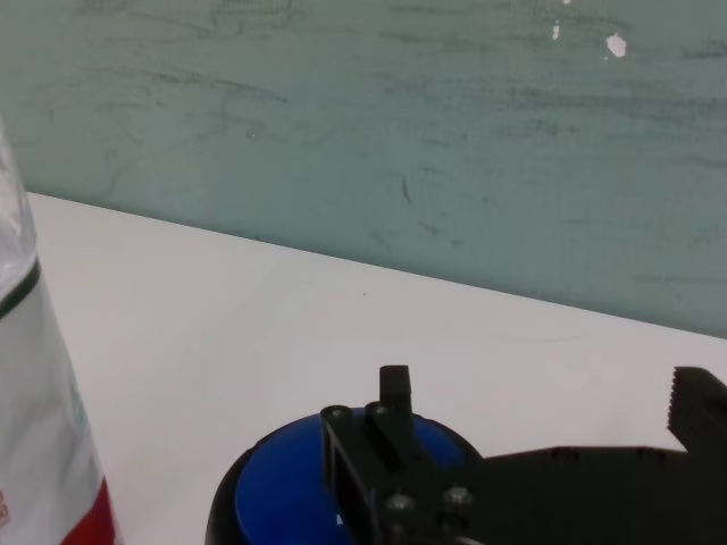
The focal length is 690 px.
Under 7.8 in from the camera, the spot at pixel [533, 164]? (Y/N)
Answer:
N
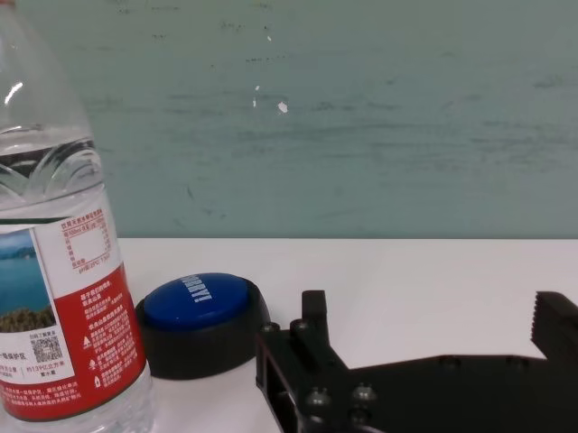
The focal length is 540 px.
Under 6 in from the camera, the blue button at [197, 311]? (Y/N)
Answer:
N
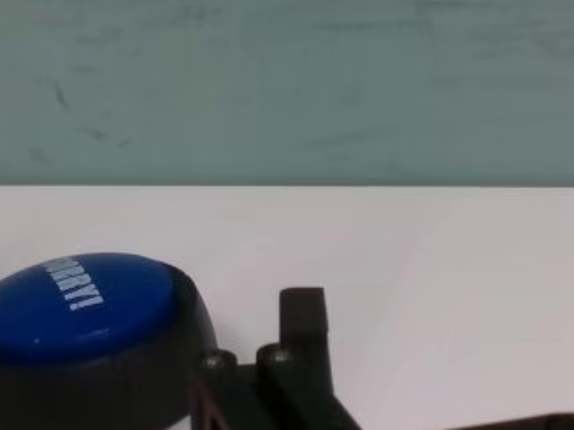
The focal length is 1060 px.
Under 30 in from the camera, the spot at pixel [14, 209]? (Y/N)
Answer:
Y
